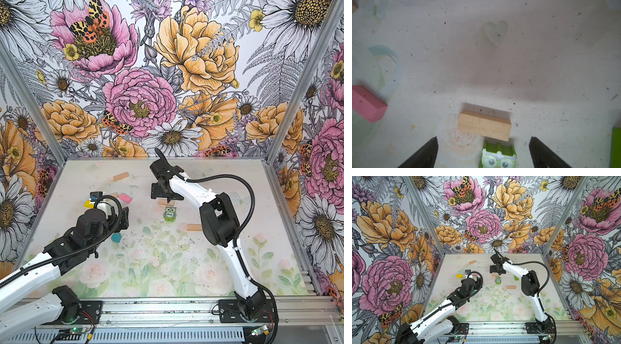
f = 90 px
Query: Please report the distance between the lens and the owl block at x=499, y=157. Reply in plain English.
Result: About 132 millimeters from the camera.
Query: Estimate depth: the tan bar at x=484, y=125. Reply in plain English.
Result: Estimated at 135 millimeters.
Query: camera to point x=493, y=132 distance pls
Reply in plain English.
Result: It's 134 millimeters away.
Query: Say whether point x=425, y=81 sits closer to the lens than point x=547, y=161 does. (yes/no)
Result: no
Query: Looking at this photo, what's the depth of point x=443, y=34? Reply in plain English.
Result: 143 millimeters.
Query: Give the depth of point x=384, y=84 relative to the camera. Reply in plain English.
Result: Roughly 159 millimeters.
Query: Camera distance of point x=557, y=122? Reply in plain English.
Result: It's about 137 millimeters away.
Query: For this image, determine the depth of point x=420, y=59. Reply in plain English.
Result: 150 millimeters.
